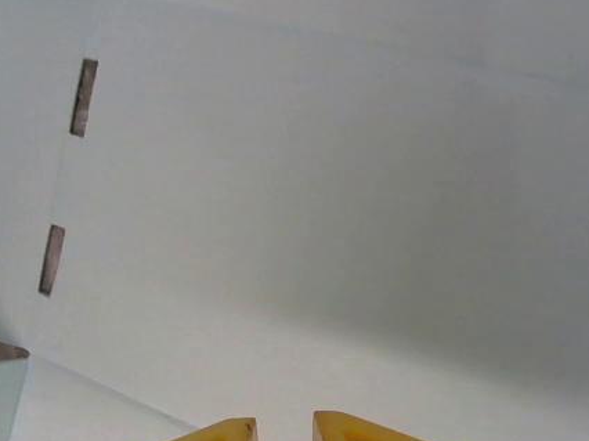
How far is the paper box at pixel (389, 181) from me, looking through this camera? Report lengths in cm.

About 12.1 centimetres.

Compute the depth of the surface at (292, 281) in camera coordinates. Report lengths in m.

About 0.129 metres.

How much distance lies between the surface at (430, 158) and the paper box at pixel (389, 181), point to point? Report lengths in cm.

About 1.0 centimetres.

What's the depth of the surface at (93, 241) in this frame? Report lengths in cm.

About 14.4 centimetres.

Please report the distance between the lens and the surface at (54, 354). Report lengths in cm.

About 15.0 centimetres.

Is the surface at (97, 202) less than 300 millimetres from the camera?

Yep.

